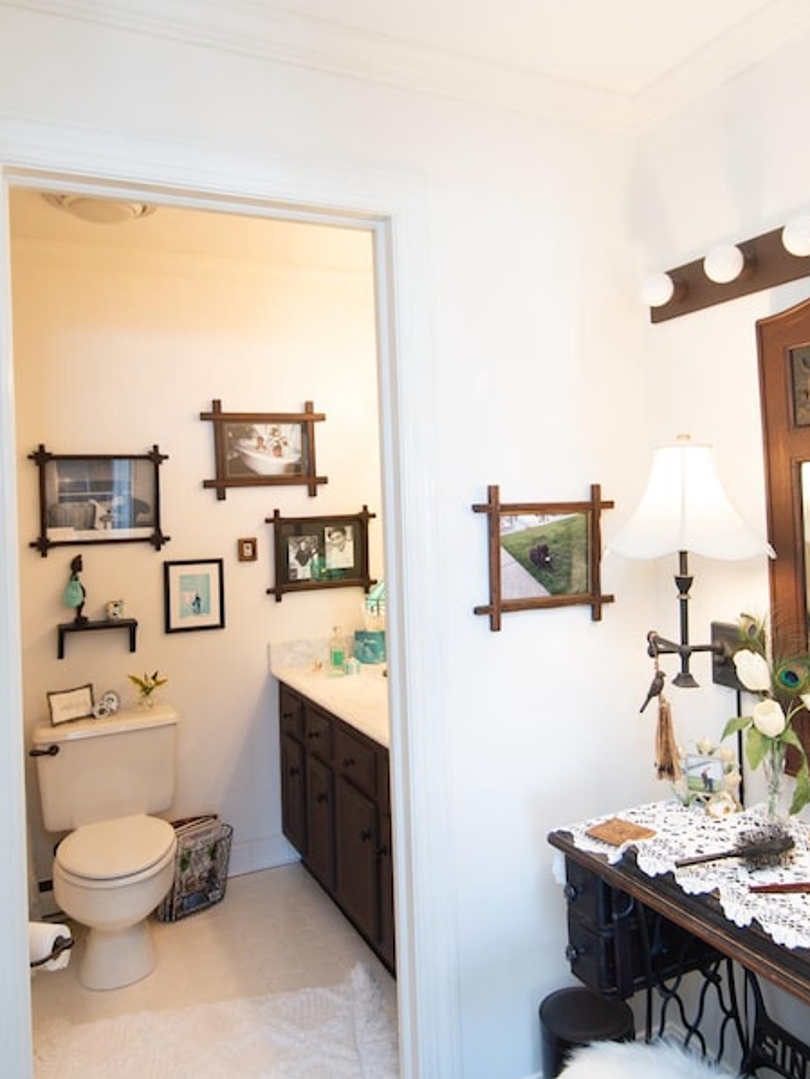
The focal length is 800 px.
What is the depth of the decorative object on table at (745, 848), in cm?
155.6
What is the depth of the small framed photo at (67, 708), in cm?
303.7
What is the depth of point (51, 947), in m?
2.23
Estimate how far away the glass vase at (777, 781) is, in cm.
161.6
